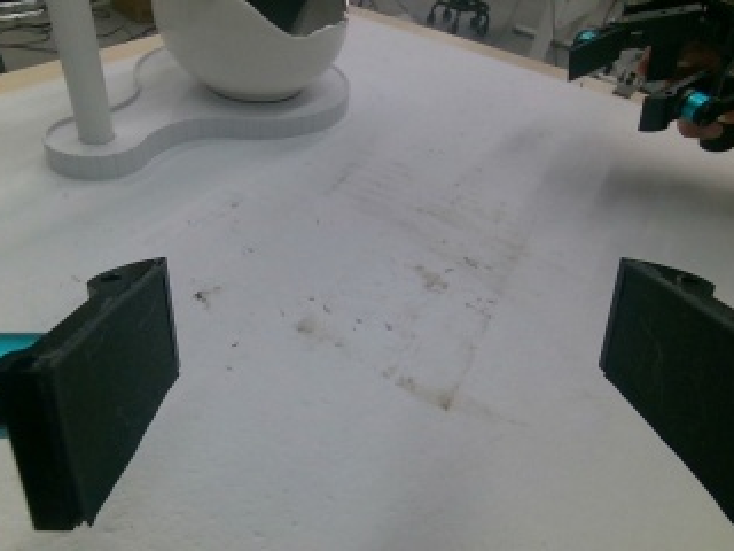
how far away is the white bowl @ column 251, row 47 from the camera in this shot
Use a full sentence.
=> From the look of it, the white bowl @ column 251, row 47 is 31.1cm from the camera.
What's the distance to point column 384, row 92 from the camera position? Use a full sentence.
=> Looking through the camera, point column 384, row 92 is about 45.0cm away.
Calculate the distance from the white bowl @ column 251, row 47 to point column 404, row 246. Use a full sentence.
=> The real-world distance between the white bowl @ column 251, row 47 and point column 404, row 246 is approximately 16.2cm.
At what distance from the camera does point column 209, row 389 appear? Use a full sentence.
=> In this image, the depth of point column 209, row 389 is roughly 19.2cm.
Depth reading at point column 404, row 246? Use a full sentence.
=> Along the camera's viewing axis, point column 404, row 246 is 28.3cm out.
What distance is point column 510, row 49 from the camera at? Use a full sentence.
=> The distance from the camera to point column 510, row 49 is 270.4cm.
